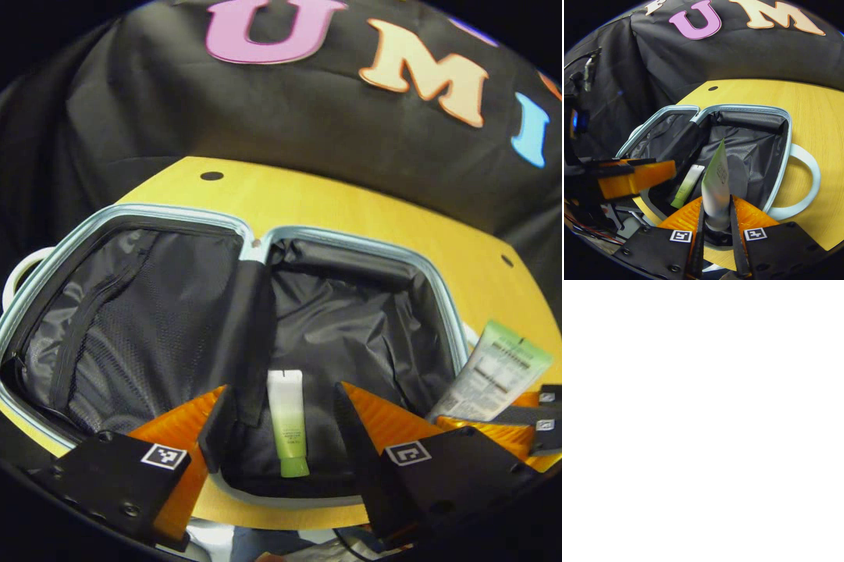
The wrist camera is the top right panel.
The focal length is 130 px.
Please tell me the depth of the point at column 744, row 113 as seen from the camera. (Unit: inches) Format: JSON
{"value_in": 10.2}
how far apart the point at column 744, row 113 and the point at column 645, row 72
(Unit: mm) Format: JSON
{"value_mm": 772}
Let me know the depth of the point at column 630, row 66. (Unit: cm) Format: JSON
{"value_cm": 57.7}
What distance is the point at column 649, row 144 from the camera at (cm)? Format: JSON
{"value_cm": 34.2}
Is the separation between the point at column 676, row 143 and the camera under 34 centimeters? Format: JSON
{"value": true}
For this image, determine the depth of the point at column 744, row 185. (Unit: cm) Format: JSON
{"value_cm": 20.2}
